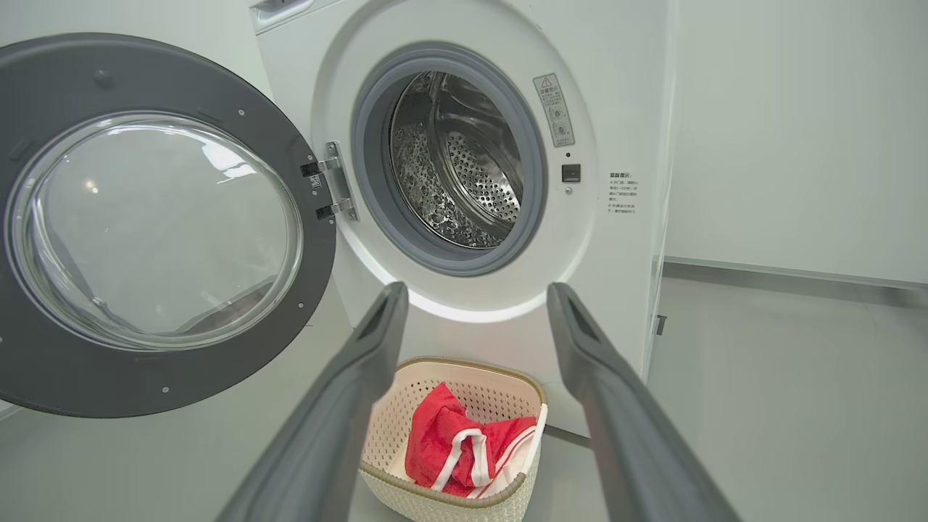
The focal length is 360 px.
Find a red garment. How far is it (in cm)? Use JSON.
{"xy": [459, 450], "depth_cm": 52.4}
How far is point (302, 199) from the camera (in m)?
0.570
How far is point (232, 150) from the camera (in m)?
0.469
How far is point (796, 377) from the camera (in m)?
0.688
